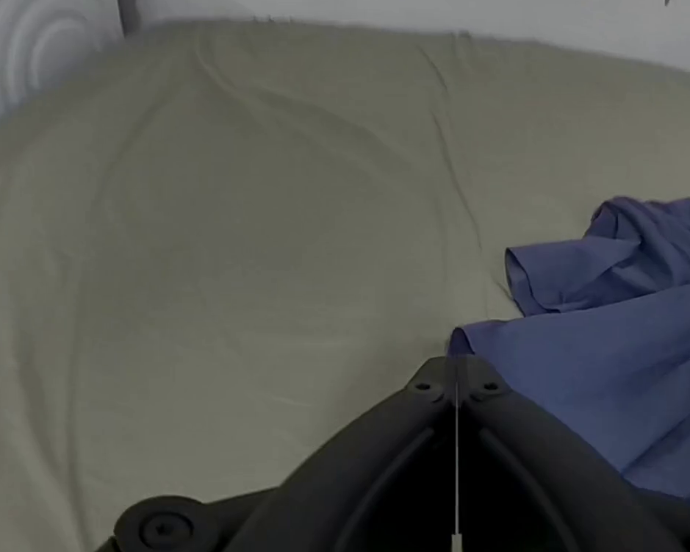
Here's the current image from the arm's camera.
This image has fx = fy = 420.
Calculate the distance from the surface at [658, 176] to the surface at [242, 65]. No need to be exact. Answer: 62 centimetres
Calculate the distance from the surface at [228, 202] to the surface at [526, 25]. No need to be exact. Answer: 92 centimetres
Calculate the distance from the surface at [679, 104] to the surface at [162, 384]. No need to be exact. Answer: 84 centimetres
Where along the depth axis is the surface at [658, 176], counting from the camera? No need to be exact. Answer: 39 centimetres
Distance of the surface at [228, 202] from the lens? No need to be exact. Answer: 38 centimetres
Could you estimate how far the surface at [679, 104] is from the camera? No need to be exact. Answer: 53 centimetres
